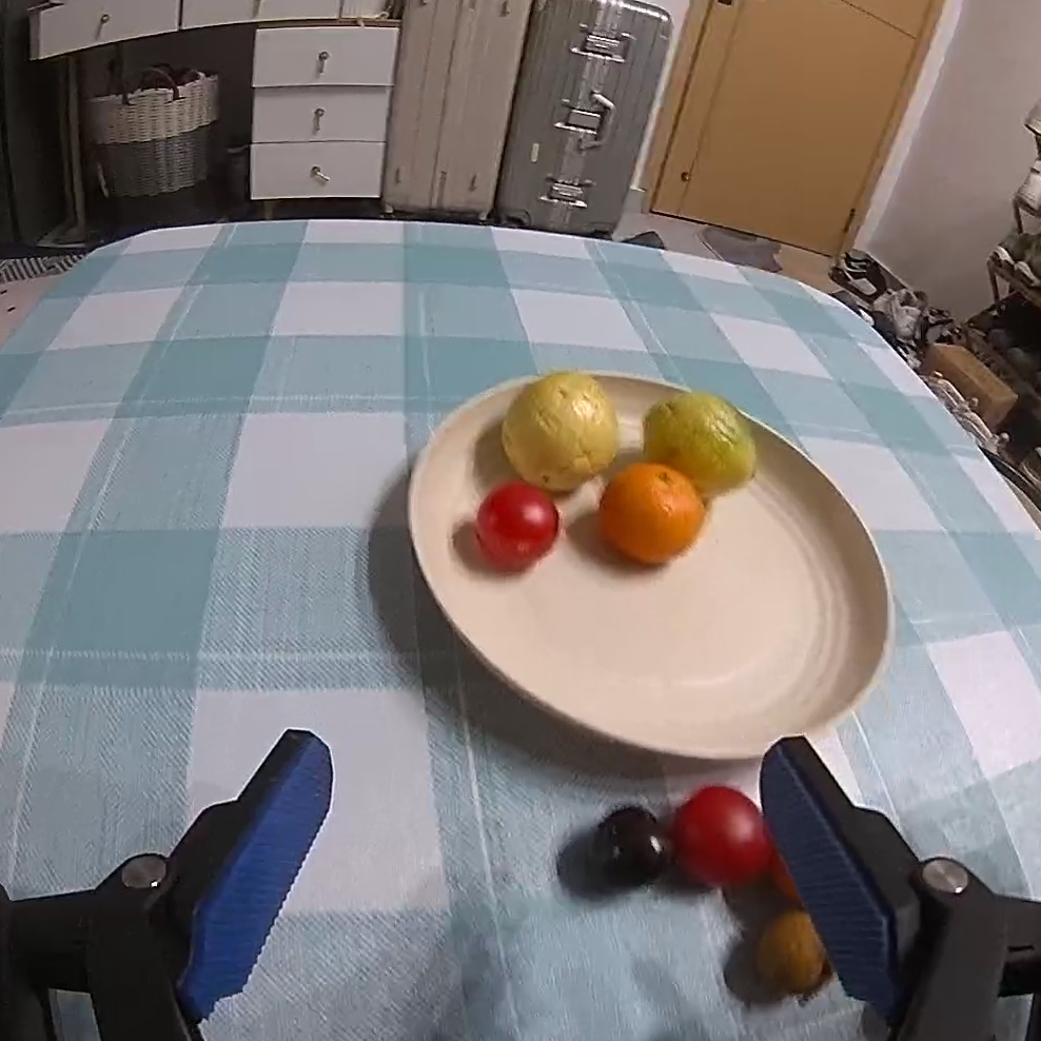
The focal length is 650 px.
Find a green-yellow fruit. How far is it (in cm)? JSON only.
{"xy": [699, 439], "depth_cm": 25.6}
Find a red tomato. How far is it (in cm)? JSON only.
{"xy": [516, 523], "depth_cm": 22.6}
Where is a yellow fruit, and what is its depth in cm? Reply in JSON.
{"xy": [560, 428], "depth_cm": 24.4}
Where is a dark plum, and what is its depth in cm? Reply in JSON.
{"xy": [630, 842], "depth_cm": 16.2}
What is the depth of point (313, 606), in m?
0.22
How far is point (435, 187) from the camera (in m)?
1.47
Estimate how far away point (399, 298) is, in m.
0.38
